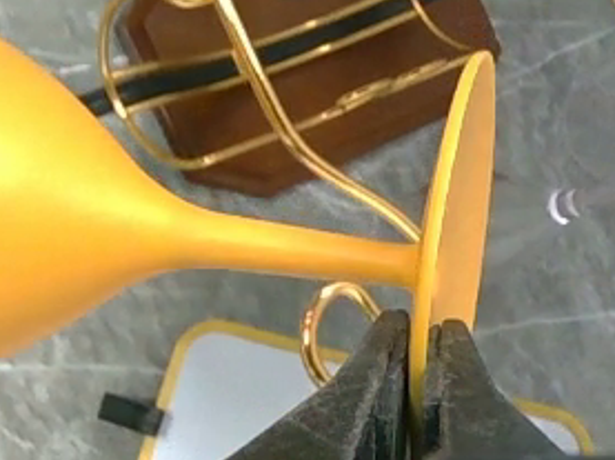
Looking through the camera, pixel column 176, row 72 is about 0.420 m away.
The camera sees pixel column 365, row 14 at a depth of 0.491 m.
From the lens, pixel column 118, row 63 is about 0.484 m away.
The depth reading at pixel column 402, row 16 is 0.493 m.
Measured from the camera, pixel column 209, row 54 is 0.452 m away.
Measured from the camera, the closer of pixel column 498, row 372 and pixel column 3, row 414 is pixel column 3, row 414.
